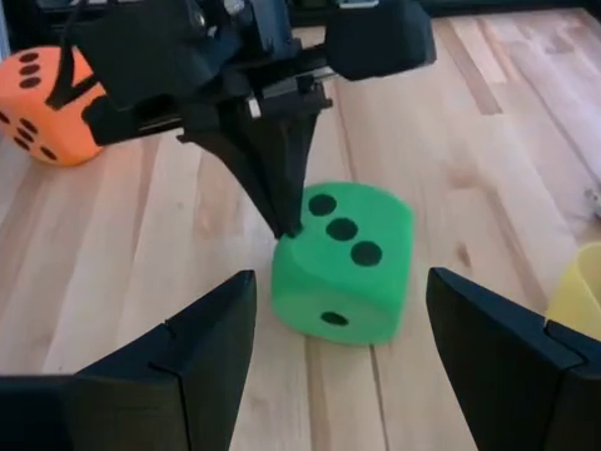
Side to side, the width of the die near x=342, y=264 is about 8 cm.
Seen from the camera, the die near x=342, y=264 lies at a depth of 22 cm.
